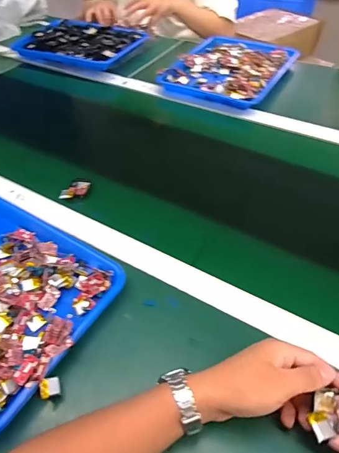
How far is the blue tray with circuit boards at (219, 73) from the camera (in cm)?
88.7
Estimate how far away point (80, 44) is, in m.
0.997
